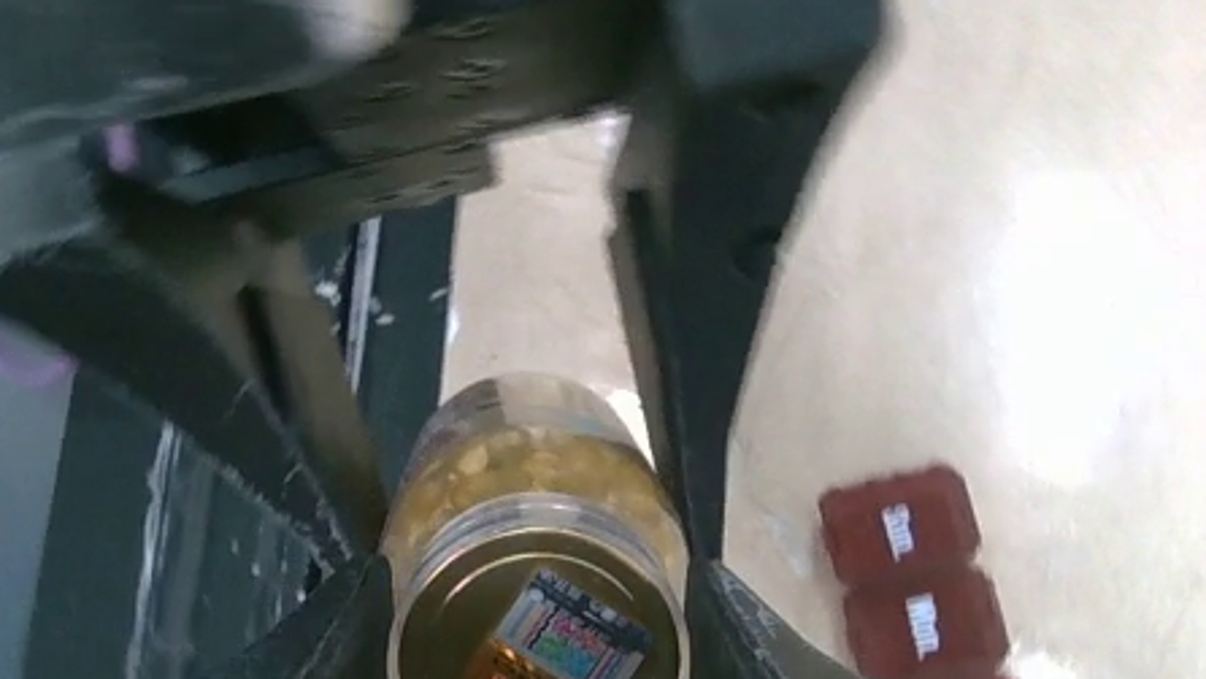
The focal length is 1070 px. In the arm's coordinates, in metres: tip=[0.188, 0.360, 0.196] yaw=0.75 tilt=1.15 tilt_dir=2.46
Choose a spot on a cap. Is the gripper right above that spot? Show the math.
Cap: pixel (536, 656)
Where the gripper would land: (541, 582)
Error right in the image ≈ 0.002 m
Error up in the image ≈ -0.011 m
Image right, in the arm's axes = (cos(yaw), sin(yaw)) = (cos(0.75), sin(0.75)) = (0.732, 0.682)
Image up, in the arm's axes = (-sin(yaw), cos(yaw)) = (-0.682, 0.732)
Move = error right × image right + error up × image up = 0.002 × (0.732, 0.682) + (-0.011) × (-0.682, 0.732) = (0.009, -0.007) m
New position = tip + move = (0.188, 0.360) + (0.009, -0.007) = (0.197, 0.353) m
Distance to move = √(0.009² + (-0.007)²) = 0.011 m
Lined up (within 0.02 m)? 0.011 < 0.02, so yes
